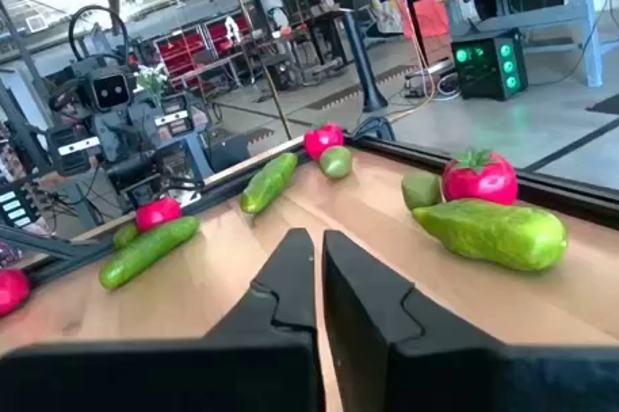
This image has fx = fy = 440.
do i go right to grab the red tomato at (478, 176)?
Yes
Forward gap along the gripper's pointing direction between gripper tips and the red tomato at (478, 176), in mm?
283
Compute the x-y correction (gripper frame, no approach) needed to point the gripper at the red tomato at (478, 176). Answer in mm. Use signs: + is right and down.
173, 84
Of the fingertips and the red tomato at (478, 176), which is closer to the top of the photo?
The red tomato at (478, 176)
